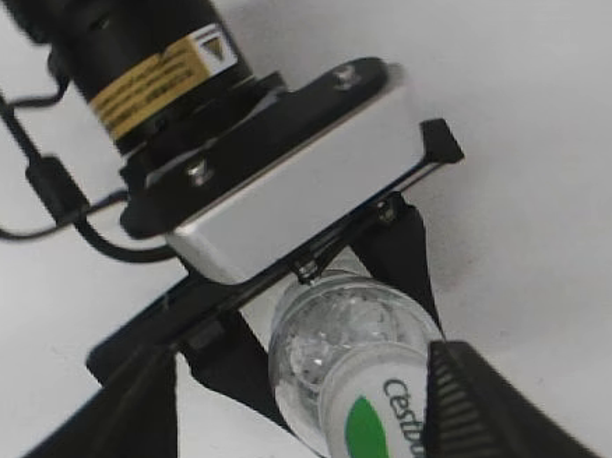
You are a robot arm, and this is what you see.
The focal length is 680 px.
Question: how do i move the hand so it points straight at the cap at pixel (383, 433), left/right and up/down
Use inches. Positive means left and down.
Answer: [-0.7, 0.9]

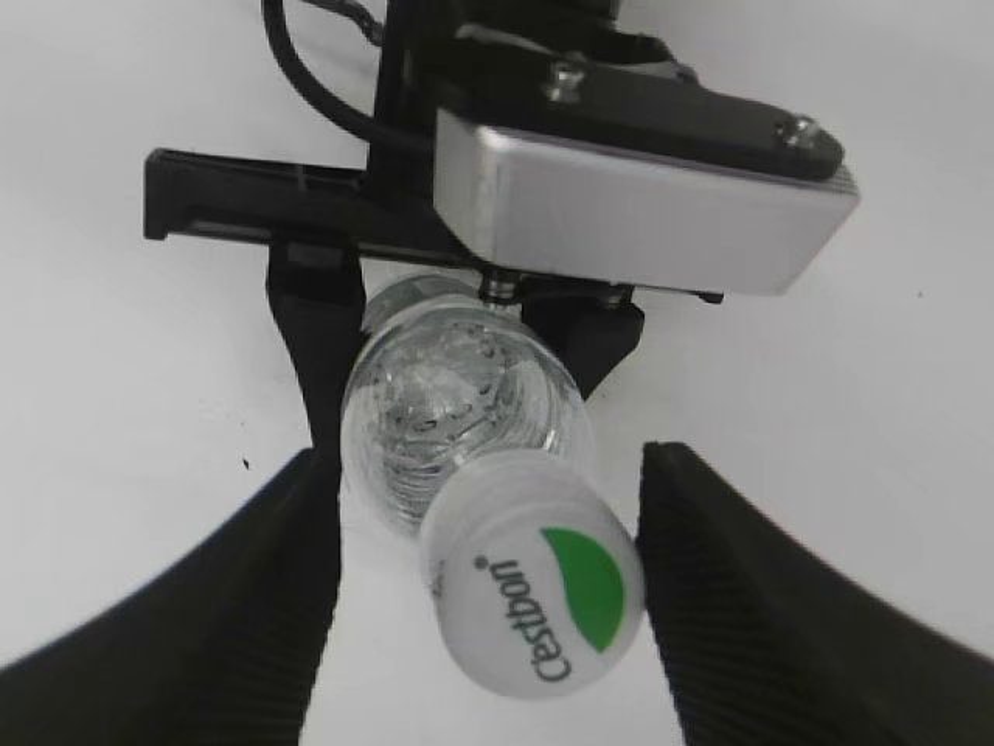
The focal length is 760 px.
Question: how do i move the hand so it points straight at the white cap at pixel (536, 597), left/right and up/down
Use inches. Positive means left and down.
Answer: [-0.2, 0.1]

